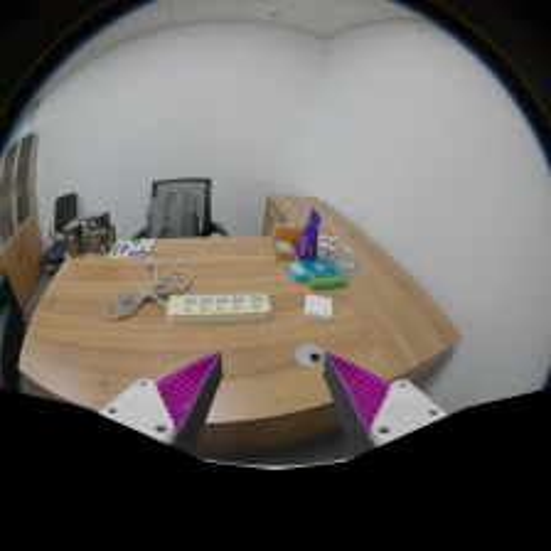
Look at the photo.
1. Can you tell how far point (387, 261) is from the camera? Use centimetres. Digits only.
95.4
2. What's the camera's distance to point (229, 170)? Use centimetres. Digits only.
166.3
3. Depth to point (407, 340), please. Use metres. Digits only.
0.542
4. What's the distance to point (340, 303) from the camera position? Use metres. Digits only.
0.651
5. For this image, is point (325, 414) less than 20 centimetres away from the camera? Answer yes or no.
no
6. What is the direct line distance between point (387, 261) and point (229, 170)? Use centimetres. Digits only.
143.6
